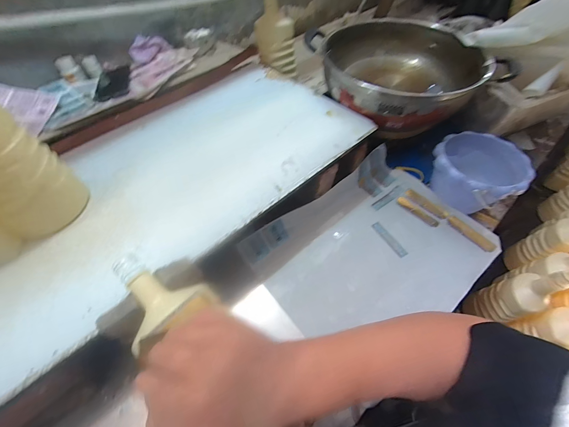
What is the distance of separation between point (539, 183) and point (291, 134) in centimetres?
101.5

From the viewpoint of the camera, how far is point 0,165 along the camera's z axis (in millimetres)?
319

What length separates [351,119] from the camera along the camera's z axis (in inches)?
20.16

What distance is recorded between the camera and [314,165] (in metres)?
0.452

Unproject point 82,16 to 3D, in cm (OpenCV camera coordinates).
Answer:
(-44.8, -43.8, 58.6)

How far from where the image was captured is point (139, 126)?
0.539m

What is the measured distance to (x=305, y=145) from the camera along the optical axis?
1.582 ft

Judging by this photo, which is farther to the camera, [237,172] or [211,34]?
[211,34]

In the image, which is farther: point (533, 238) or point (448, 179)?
point (533, 238)

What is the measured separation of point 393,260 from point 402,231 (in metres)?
0.068

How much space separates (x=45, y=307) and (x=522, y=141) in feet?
3.308

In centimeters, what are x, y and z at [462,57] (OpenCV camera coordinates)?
(36.2, -31.9, 53.7)

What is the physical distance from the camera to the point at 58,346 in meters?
0.312

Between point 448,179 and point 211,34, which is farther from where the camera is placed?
point 211,34

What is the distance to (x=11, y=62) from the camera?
0.581m

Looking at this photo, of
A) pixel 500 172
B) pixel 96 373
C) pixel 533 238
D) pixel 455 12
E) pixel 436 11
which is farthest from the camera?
pixel 436 11

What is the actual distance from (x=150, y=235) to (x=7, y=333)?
187 millimetres

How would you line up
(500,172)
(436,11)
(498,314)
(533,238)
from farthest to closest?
1. (436,11)
2. (533,238)
3. (498,314)
4. (500,172)

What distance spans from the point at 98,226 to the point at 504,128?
2.766 ft

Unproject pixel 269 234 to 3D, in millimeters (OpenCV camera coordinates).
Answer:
(-29, 40, 504)

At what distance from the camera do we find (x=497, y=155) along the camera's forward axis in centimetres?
50.4

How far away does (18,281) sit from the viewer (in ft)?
1.143

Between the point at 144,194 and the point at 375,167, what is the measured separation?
47.1 centimetres
